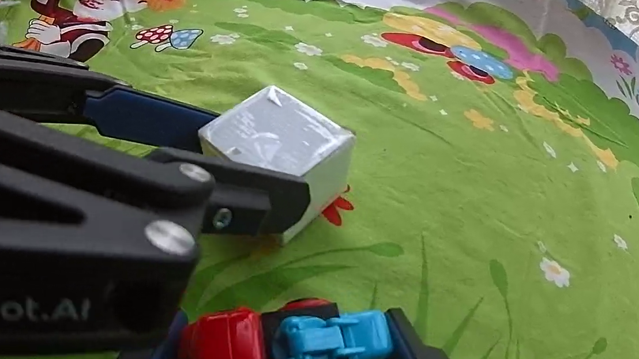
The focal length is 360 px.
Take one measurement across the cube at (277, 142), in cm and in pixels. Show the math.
Real size: about 5.3 cm
Edges: (242, 101), (330, 204)
Apparent size = sqrt((330 - 242)^2 + (204 - 101)^2) = 135 px
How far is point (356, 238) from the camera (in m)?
0.143
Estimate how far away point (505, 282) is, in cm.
13.1
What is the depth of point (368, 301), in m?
0.128
